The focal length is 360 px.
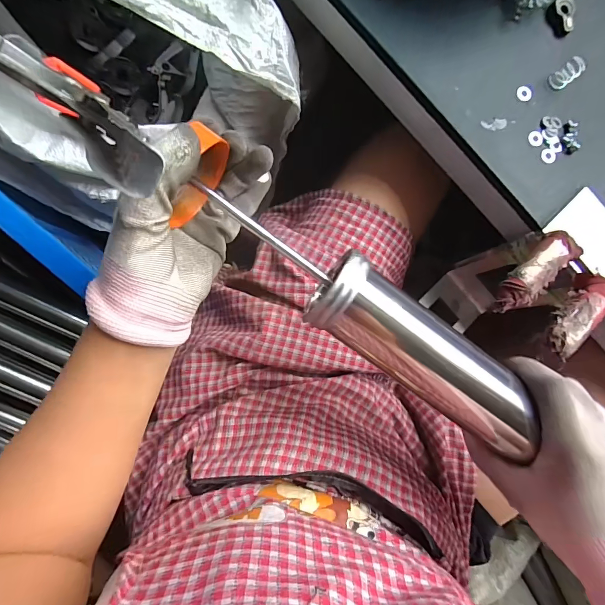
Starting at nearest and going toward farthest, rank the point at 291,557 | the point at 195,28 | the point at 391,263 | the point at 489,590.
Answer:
the point at 291,557 → the point at 195,28 → the point at 391,263 → the point at 489,590

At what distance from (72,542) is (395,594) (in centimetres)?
21.3

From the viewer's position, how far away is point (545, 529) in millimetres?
223

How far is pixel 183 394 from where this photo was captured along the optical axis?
1.142ft

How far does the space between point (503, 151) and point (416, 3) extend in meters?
0.141

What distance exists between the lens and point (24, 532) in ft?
0.719

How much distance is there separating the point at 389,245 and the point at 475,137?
12.0cm

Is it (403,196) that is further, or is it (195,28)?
(403,196)

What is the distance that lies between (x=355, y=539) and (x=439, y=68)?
0.358 meters

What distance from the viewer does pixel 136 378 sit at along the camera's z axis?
23.0 cm

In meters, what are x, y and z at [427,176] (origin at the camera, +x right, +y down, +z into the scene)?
(0.137, -0.138, 0.391)

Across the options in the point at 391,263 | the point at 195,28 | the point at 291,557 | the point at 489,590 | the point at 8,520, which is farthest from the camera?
the point at 489,590

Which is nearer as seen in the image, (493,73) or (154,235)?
(154,235)

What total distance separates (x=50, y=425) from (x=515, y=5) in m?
0.478

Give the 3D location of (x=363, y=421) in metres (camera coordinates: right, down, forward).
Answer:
(0.061, 0.119, 0.358)

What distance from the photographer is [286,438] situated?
296 millimetres

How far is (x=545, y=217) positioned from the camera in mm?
297

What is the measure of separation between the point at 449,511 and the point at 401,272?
0.245 m

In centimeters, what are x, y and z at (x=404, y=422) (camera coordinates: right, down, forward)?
(10.9, 12.8, 37.9)

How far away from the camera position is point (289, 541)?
0.658 ft

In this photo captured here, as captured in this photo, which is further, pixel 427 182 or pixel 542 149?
pixel 427 182

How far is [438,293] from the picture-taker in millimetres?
418

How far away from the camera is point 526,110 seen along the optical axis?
0.304 meters
